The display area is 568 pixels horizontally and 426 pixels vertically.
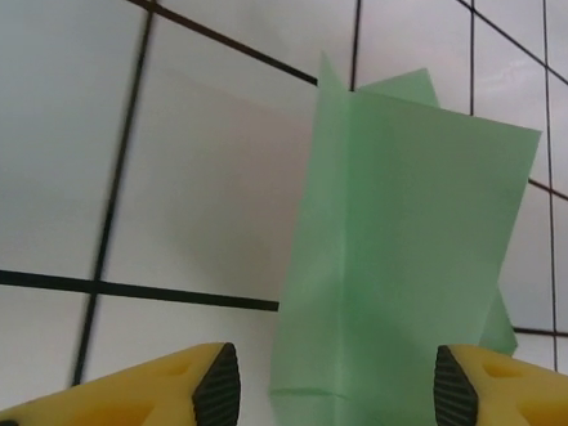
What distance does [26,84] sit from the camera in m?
0.159

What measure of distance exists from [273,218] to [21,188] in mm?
90

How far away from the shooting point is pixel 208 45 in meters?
0.197

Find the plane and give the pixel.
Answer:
(402, 243)

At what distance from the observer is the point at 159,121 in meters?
0.183

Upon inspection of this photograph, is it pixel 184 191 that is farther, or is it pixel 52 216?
pixel 184 191

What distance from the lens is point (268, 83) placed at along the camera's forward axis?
212 millimetres

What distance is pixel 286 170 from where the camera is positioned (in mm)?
214

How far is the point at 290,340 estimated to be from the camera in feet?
0.649

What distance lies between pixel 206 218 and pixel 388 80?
12.4cm

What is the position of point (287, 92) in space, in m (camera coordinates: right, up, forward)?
(0.002, 0.052, 0.218)

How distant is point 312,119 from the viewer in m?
0.224

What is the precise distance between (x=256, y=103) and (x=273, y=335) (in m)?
0.093

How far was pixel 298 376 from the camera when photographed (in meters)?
0.195

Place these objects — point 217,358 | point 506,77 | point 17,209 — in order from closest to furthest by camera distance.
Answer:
point 217,358 → point 17,209 → point 506,77

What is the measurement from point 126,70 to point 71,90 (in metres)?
0.020

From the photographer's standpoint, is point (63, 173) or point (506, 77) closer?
point (63, 173)

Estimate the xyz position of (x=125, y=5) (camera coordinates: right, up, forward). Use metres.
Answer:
(-0.055, 0.073, 0.179)
